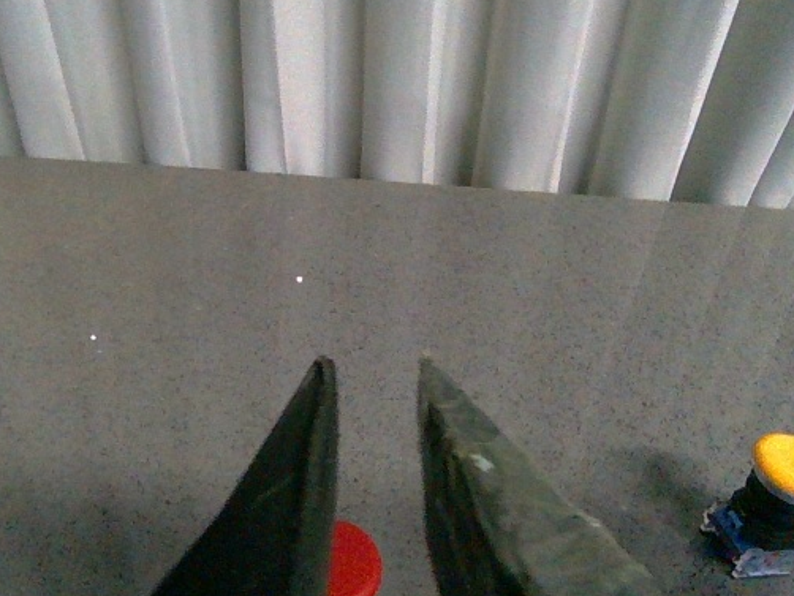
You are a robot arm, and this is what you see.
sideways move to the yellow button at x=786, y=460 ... Right 21.4 cm.
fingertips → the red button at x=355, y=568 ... 17.5 cm.
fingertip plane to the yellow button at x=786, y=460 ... 12.7 cm.
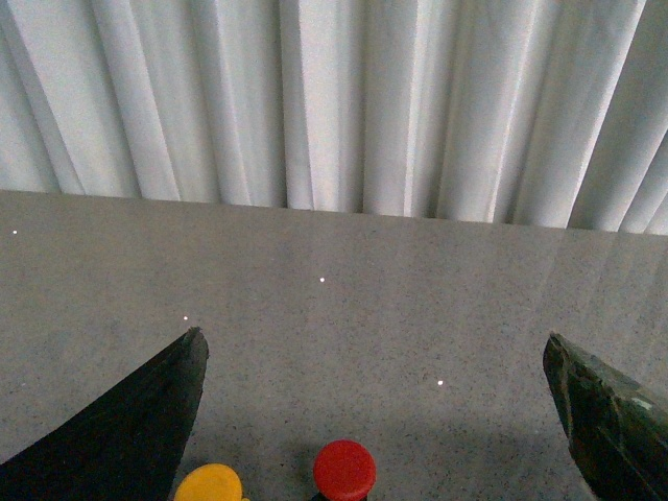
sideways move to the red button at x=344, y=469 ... Left 0.2 cm.
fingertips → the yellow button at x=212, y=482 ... 19.0 cm.
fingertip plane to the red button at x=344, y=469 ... 7.1 cm.
